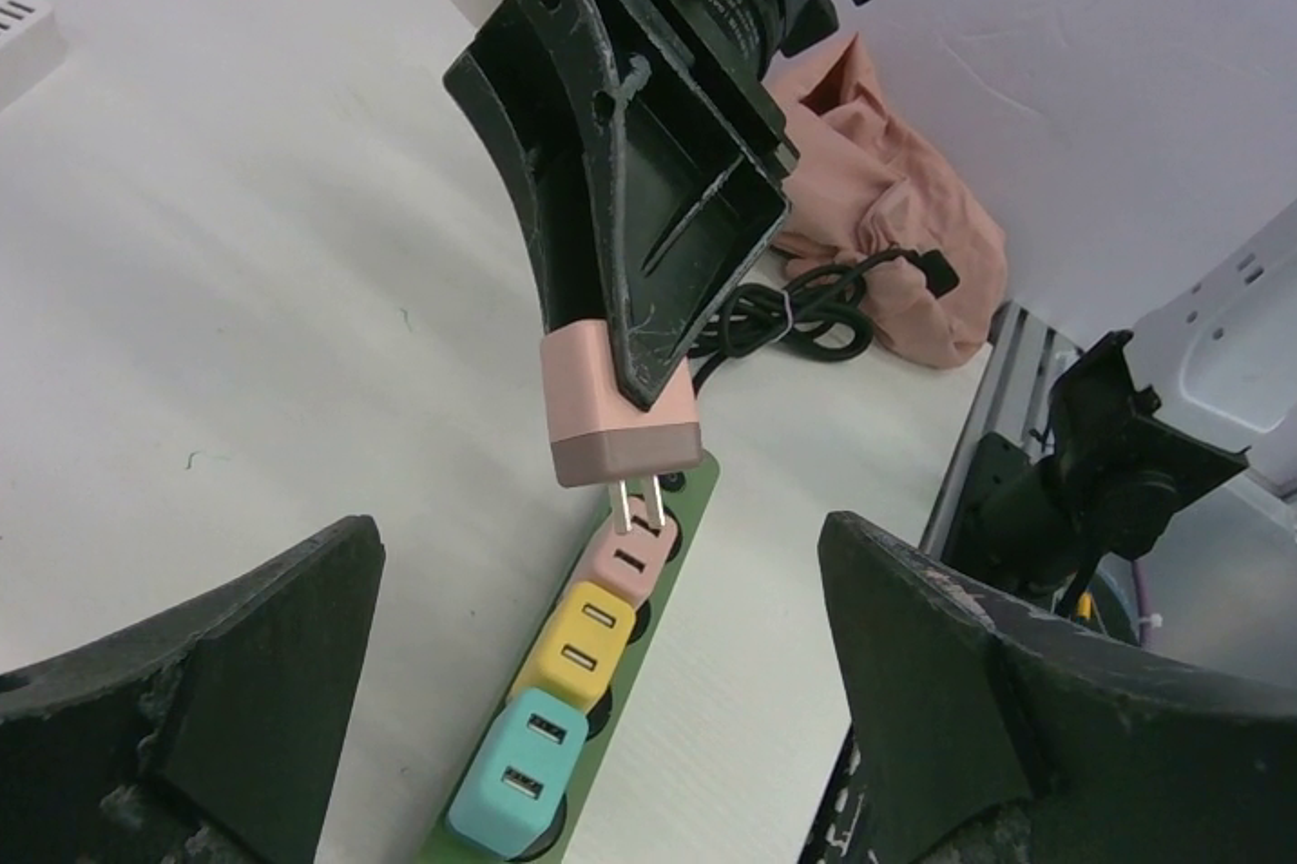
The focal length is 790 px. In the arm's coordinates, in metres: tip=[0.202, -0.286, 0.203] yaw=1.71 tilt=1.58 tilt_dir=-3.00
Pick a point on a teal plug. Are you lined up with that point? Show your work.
Teal plug: pixel (504, 805)
Spot straight below the gripper: (430, 801)
Error right in the image ≈ 0.012 m
Error up in the image ≈ -0.019 m
Image right, in the arm's axes = (cos(yaw), sin(yaw)) = (cos(1.71), sin(1.71)) = (-0.139, 0.990)
Image up, in the arm's axes = (-sin(yaw), cos(yaw)) = (-0.990, -0.139)
Move = error right × image right + error up × image up = 0.012 × (-0.139, 0.990) + (-0.019) × (-0.990, -0.139) = (0.017, 0.015) m
Target = tip + move = (0.202, -0.286) + (0.017, 0.015) = (0.219, -0.271) m
Length of the move = √(0.017² + 0.015²) = 0.023 m
Lined up (within 0.02 m)? 0.023 ≥ 0.02, so no
